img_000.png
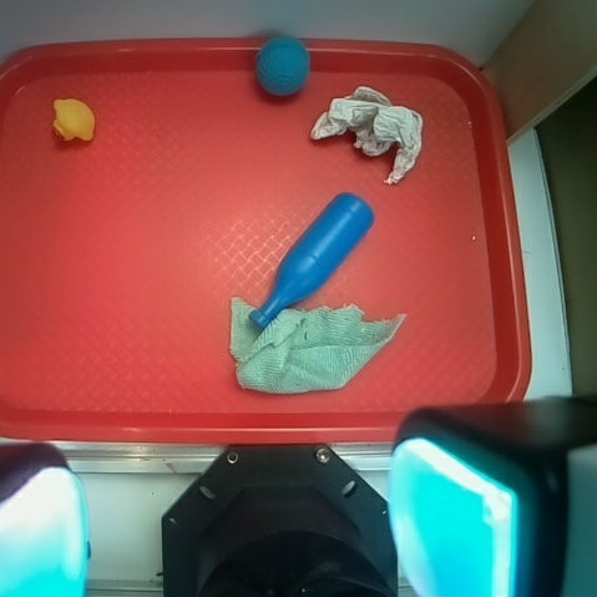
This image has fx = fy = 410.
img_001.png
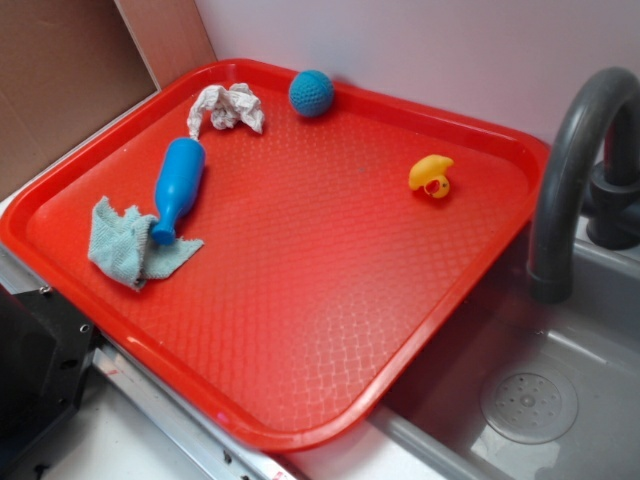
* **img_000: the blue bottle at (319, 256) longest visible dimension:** 12.2 centimetres
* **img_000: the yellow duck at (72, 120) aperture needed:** 3.1 centimetres
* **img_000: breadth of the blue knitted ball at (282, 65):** 4.4 centimetres
